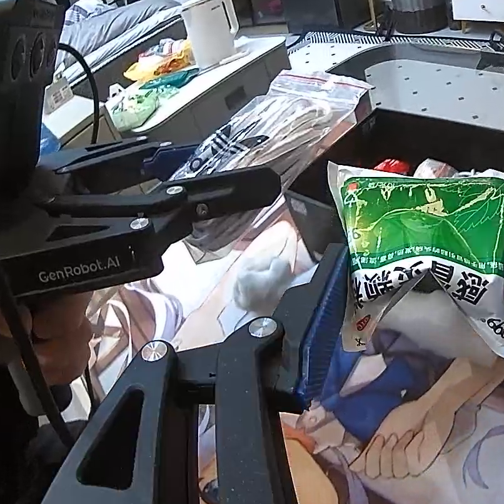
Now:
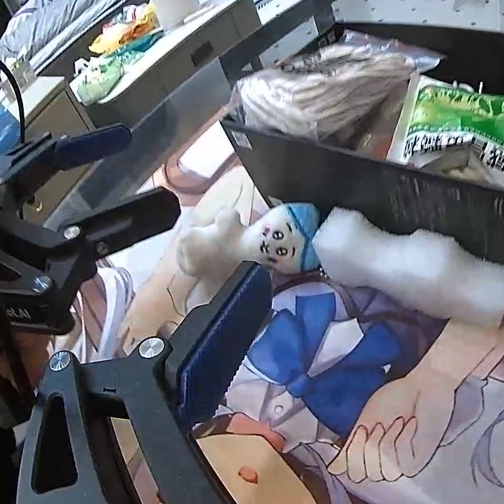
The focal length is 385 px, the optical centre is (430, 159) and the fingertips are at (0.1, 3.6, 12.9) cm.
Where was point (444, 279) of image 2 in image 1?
[454, 326]
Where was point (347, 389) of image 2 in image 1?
[370, 407]
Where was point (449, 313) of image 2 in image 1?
[454, 354]
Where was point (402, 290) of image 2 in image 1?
[418, 333]
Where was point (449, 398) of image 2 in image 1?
[450, 418]
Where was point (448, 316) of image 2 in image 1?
[454, 356]
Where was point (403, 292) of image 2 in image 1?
[418, 335]
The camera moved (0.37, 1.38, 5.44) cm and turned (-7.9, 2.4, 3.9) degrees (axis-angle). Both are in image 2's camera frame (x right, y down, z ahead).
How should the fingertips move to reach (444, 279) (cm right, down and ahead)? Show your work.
Same point in image 1: (454, 326)
Lens distortion: too large to triangulate
Depth ~ 14.9 cm
Right of the camera ~ 0.6 cm
Down from the camera ~ 4.8 cm
Offset = (right, down, depth) - fingertips = (0.6, 4.8, 14.9) - (0.1, 3.6, 12.9) = (0.5, 1.2, 2.0) cm
Between the fingers? no
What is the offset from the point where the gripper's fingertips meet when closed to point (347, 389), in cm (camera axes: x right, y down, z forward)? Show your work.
Same point in image 1: (370, 407)
Lens distortion: too large to triangulate
Depth ~ 14.8 cm
Right of the camera ~ -3.7 cm
Down from the camera ~ 10.4 cm
Offset = (right, down, depth) - fingertips = (-3.7, 10.4, 14.8) - (0.1, 3.6, 12.9) = (-3.8, 6.8, 1.9) cm
Between the fingers? no
